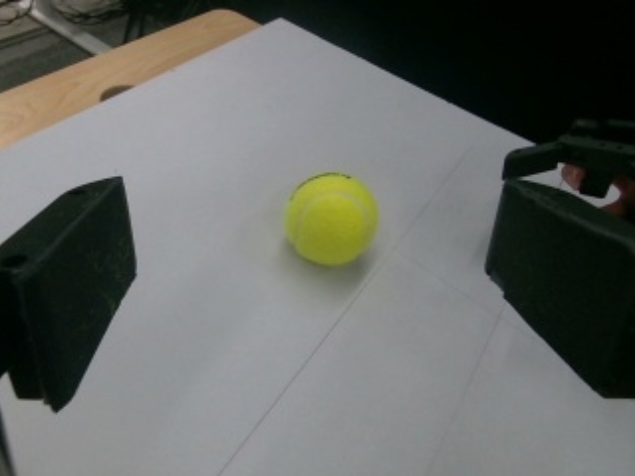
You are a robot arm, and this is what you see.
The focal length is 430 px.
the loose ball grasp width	65 mm
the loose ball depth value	283 mm
